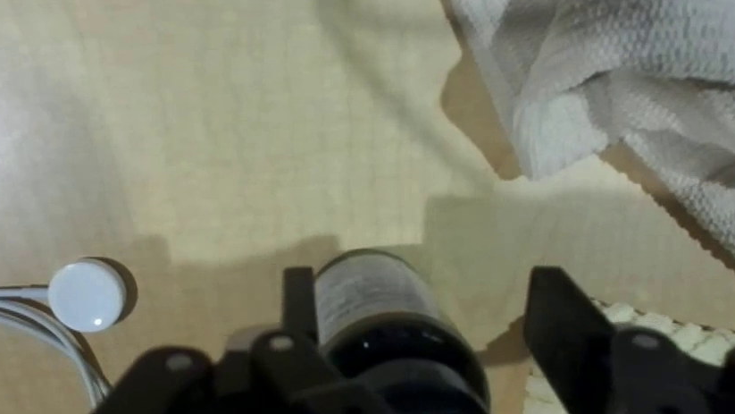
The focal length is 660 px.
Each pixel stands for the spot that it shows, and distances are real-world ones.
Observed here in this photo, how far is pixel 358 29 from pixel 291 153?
49 mm

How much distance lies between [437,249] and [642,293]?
0.083 meters

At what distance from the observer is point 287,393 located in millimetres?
104

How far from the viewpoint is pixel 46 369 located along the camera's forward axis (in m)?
0.242

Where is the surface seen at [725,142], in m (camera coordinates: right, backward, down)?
(0.112, -0.218, -0.020)

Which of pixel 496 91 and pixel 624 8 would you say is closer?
pixel 624 8

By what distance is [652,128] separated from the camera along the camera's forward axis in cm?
22.3

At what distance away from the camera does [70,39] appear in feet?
0.732

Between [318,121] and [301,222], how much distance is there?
0.124ft

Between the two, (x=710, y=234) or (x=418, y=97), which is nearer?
(x=418, y=97)

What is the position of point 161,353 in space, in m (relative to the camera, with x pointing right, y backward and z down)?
(-0.036, -0.112, 0.026)

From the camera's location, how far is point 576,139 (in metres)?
0.237

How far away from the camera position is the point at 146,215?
23.7 cm

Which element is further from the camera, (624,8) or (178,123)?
(178,123)

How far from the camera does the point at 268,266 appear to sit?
0.245m

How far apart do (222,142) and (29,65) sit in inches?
2.83

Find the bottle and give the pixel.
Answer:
(371, 292)

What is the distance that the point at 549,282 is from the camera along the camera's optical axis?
16.1cm
